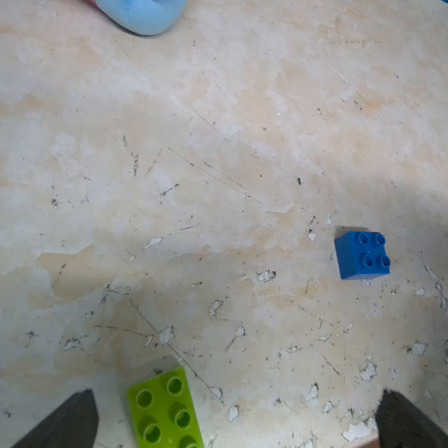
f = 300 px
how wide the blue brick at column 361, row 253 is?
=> Something like 1.5 inches.
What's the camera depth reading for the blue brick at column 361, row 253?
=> The depth is 8.9 inches.
